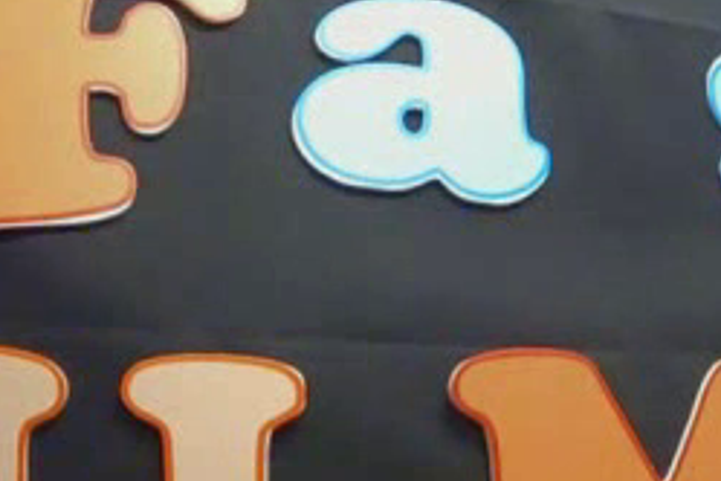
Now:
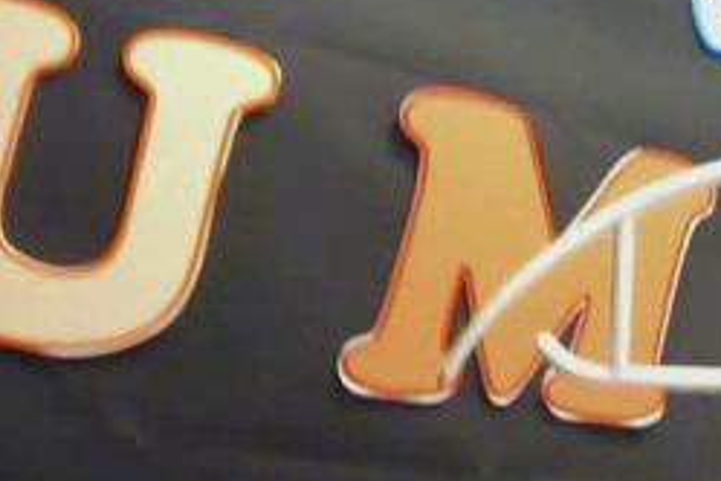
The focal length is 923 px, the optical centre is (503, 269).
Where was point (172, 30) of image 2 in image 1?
[169, 355]
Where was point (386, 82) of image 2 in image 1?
[424, 360]
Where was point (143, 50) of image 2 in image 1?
[142, 383]
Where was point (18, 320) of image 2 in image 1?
out of view
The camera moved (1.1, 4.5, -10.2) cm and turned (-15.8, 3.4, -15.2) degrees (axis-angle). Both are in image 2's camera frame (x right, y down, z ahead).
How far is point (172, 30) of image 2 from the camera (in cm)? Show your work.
In image 1: (169, 355)
Lens distortion: too large to triangulate
Depth by eye ≈ 69.2 cm
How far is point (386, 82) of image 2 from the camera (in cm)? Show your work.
In image 1: (424, 360)
Lens distortion: too large to triangulate
Depth by eye ≈ 77.4 cm
